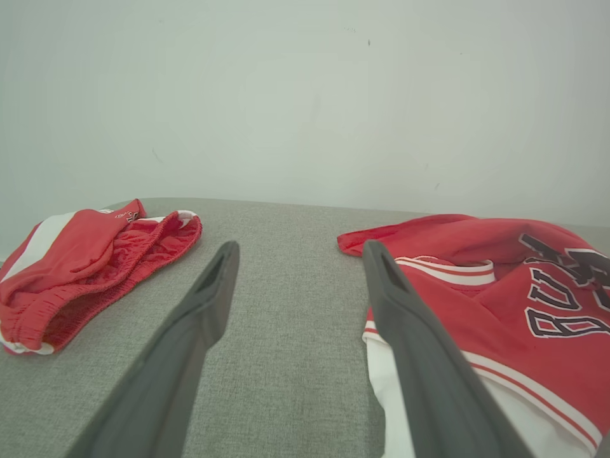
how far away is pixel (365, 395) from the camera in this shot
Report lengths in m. approximately 0.204 m
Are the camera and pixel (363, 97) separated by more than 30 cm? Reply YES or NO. YES
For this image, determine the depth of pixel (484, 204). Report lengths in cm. approximately 65.7 cm
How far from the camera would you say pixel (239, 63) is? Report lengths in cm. approximately 55.6 cm
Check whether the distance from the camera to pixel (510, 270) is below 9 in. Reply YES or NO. NO
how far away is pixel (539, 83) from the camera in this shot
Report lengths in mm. approximately 562 mm
